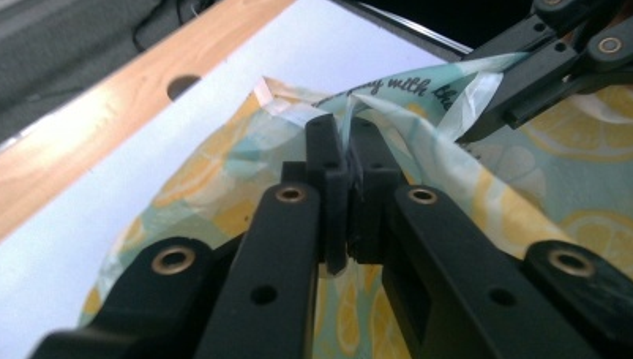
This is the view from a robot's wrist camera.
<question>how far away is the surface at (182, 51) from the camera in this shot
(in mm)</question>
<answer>448 mm.</answer>
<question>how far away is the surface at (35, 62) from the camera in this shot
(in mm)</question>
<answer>1146 mm.</answer>
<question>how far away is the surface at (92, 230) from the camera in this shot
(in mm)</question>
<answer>302 mm.</answer>
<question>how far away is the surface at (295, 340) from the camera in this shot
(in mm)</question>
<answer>47 mm.</answer>
